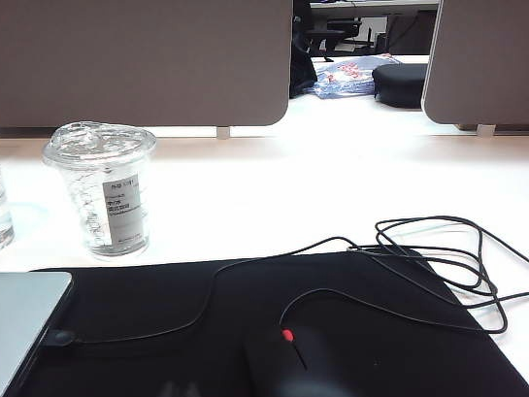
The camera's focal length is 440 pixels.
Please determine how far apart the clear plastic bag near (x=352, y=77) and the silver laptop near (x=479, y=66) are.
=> 0.323 m
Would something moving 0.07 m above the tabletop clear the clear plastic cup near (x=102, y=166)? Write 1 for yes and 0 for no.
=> 0
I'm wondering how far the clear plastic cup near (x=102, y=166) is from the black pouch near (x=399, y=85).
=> 0.666 m
